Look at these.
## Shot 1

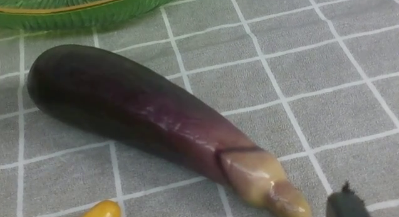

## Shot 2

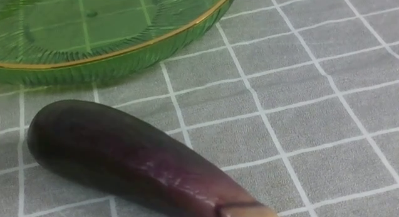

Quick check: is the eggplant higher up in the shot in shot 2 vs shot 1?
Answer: no
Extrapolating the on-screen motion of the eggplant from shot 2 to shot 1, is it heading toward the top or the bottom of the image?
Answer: the top
